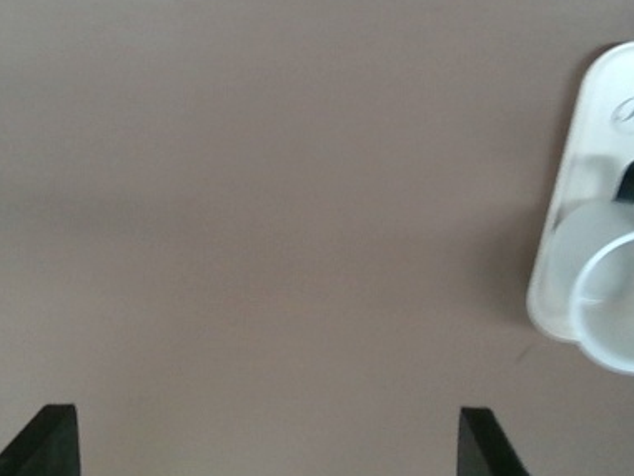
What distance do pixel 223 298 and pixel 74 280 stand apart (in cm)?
12.5

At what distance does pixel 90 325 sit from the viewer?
1.766ft

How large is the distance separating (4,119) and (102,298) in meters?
0.16

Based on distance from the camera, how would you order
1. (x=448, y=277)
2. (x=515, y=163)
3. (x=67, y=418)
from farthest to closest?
(x=448, y=277) > (x=515, y=163) > (x=67, y=418)

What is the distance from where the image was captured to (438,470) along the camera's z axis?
0.56 m

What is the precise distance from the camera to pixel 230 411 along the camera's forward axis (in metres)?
0.55

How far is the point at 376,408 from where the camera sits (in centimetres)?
54.1

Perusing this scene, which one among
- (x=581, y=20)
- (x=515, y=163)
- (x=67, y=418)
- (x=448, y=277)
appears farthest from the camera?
(x=448, y=277)

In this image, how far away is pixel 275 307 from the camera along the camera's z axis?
519 millimetres

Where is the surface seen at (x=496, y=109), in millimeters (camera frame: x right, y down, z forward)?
(127, -92, 454)

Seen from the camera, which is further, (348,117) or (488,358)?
(488,358)

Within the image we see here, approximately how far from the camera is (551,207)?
0.47 meters

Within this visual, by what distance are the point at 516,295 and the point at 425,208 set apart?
0.10 m

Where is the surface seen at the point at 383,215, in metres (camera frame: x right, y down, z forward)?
(0.050, -0.017, 0.486)

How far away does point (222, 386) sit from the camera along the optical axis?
54.7 cm

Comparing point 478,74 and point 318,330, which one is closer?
point 478,74

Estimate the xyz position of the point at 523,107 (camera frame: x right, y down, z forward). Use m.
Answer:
(0.146, -0.092, 0.452)

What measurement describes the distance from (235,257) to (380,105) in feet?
0.53

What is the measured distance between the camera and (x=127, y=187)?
1.627 ft

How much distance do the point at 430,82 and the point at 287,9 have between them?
0.371 feet

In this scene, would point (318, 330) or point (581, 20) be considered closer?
point (581, 20)

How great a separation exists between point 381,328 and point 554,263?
0.14 metres

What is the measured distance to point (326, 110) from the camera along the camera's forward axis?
1.522ft
